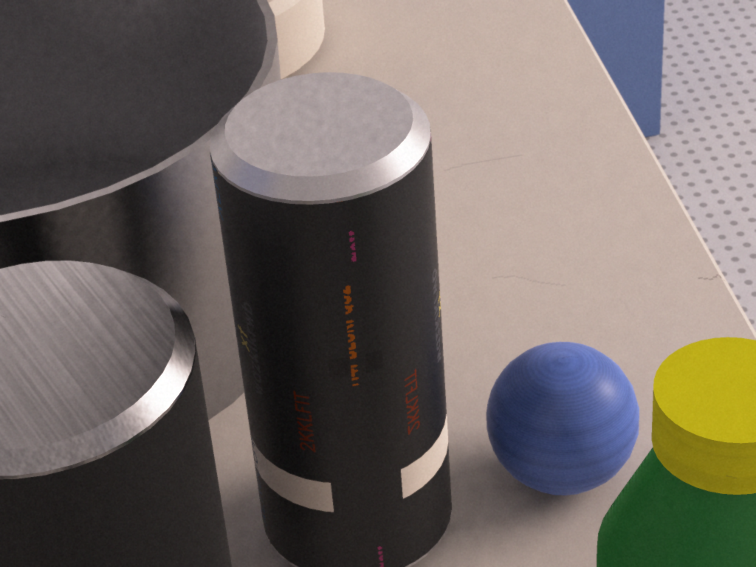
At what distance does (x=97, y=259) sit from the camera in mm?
507

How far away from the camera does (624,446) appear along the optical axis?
0.511 m

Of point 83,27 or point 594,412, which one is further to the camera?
point 83,27

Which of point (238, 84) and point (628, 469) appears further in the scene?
point (238, 84)

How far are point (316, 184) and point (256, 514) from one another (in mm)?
139

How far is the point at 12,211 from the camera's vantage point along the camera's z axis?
65.1cm

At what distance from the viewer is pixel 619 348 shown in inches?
22.81

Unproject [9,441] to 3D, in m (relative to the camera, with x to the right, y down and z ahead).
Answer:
(-0.079, 0.034, 0.399)

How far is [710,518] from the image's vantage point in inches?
13.85

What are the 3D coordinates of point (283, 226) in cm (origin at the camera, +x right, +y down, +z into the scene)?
(-2.2, -1.3, 43.3)

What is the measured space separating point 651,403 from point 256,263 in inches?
6.44

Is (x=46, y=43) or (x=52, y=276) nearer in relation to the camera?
(x=52, y=276)

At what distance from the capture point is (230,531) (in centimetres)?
52.7

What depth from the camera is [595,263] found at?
61.4 centimetres

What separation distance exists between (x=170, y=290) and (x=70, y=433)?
13.2 cm

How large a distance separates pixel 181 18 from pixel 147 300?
209 millimetres

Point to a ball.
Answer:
(562, 418)

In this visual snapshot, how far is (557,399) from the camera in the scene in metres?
0.504
